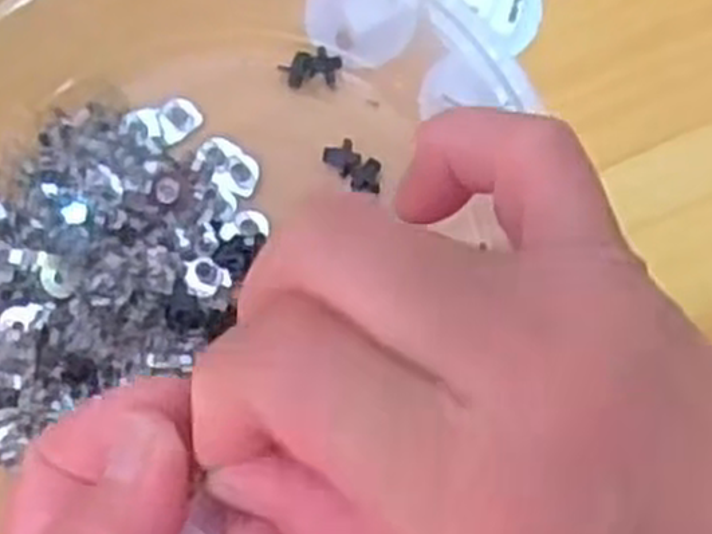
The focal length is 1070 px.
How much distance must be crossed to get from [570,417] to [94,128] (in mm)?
203

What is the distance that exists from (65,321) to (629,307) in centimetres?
17.8

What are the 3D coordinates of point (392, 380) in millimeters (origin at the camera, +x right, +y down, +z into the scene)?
(6, 18, 164)

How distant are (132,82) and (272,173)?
0.049 meters

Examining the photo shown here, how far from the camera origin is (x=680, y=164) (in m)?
0.310

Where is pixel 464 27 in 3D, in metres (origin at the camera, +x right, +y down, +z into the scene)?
(0.032, -0.068, 0.314)

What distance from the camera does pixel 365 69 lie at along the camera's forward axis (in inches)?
12.61

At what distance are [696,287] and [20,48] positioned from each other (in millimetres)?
206

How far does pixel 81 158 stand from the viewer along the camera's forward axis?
0.316 m

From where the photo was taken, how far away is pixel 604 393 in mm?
161

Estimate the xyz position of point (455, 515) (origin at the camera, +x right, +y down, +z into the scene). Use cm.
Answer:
(1.5, 3.7, 15.4)

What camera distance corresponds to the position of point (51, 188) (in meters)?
0.314

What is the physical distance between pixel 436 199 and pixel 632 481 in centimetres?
6.9

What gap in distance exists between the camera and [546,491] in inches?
6.11

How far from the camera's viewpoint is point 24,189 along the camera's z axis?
312mm

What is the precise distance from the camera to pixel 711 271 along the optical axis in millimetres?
304

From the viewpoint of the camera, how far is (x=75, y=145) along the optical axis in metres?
0.317

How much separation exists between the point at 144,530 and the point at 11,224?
0.471 ft
